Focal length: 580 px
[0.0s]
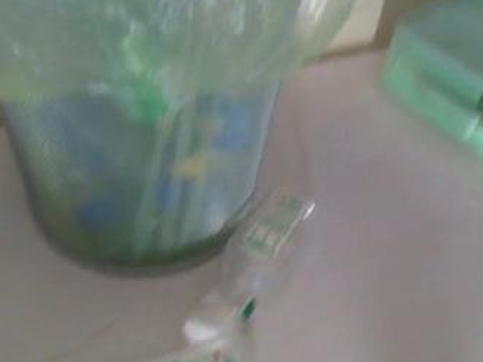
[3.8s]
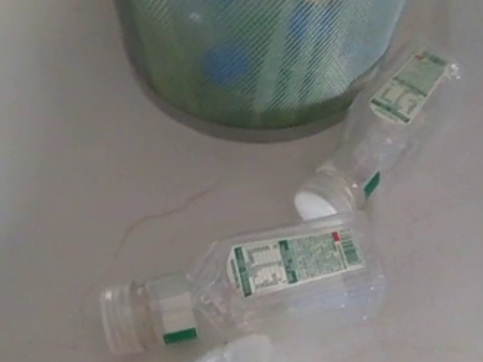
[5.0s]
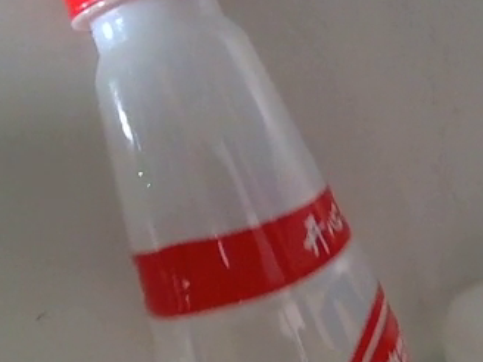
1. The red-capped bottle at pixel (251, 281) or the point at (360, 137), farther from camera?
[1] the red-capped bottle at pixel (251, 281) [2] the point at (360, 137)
[2]
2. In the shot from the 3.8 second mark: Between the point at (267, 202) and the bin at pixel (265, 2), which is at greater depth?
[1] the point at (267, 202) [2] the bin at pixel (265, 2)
[1]
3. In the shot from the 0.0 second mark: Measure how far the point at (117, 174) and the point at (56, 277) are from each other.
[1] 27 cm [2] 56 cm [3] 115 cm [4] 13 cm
[4]
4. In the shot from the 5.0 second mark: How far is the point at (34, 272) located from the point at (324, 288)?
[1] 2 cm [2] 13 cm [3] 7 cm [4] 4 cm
[3]
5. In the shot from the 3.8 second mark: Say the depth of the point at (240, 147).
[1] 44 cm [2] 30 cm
[1]
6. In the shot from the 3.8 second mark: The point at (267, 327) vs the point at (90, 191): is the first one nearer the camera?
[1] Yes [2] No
[1]
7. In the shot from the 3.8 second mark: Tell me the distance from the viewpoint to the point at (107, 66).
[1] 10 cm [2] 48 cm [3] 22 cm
[2]
